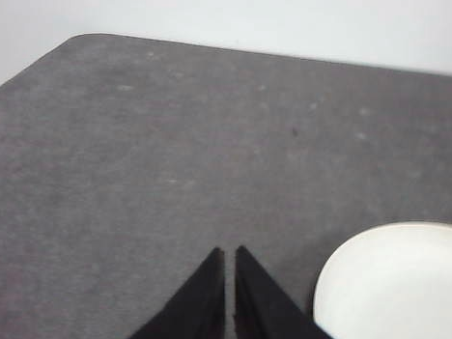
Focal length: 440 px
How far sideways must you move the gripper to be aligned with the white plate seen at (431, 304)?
13.2cm right, more or less.
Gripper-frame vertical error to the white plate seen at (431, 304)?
12.5cm down relative to the gripper axis.
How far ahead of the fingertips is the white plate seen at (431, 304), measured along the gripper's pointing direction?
Roughly 13.4cm.
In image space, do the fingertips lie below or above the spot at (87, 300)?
The fingertips appear above the spot at (87, 300) in the camera image.
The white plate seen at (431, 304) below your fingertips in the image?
Yes.
